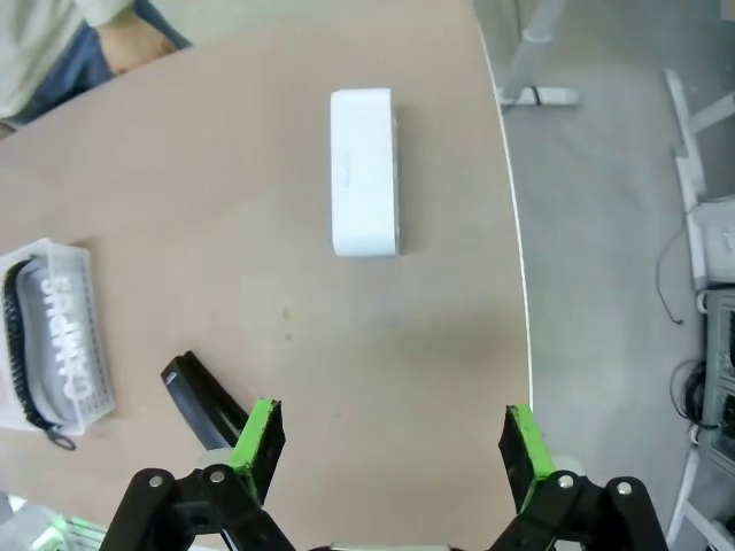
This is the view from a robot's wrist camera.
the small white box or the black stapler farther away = black stapler
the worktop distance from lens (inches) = 15
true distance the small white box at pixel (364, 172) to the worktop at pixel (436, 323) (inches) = 6
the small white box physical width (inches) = 2
